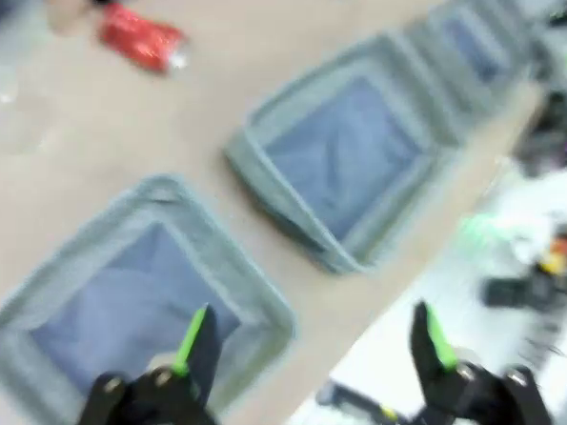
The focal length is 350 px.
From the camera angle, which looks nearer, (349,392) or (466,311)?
(349,392)

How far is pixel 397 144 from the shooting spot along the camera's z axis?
49.3 centimetres

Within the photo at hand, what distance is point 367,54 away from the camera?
471 mm

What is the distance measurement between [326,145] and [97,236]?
30.4 centimetres

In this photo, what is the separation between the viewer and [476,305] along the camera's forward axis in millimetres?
696

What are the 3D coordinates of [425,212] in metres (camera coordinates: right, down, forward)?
(0.217, 0.000, 0.498)

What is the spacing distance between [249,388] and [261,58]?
41.3cm

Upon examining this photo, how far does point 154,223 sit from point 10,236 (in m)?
0.186

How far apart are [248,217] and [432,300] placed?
46.0 centimetres

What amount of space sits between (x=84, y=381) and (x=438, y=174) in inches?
20.26

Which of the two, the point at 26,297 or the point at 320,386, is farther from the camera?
the point at 320,386

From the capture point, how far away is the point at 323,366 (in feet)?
1.351

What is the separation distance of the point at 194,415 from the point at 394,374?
0.636m

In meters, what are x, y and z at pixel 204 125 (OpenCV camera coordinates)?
(-0.098, -0.109, 0.414)

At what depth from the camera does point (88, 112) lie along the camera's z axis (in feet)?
1.215

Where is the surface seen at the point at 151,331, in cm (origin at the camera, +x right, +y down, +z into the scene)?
(-14.7, 13.1, 35.0)

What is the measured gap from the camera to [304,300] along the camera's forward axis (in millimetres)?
418

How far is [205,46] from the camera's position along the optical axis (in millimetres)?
431

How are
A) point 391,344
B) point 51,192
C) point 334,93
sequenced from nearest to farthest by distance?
1. point 51,192
2. point 334,93
3. point 391,344

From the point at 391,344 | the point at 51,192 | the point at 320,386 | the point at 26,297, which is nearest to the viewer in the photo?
the point at 26,297

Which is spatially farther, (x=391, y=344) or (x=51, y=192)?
(x=391, y=344)

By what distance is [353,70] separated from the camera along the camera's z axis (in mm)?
481

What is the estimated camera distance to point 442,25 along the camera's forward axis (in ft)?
1.879
